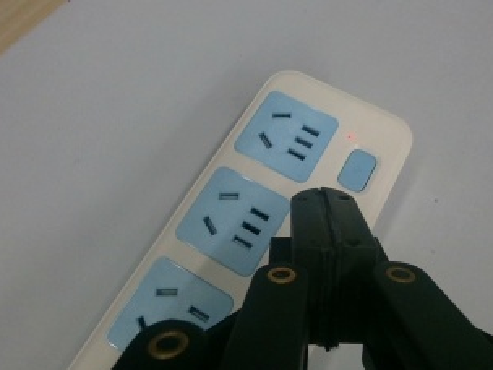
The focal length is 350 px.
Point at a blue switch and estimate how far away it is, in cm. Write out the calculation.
Location: (357, 169)
Opposite edges: (344, 164), (369, 176)
Span in the image = sqrt((369 - 344)**2 + (176 - 164)**2) = 28 px
Real span ~ 1.1 cm
Distance from the camera = focal length * real span / span in the image = 350 * 1.1 / 28 = 13.8 cm
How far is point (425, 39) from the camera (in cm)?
20.3
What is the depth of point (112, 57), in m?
0.200
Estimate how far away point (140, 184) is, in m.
0.173
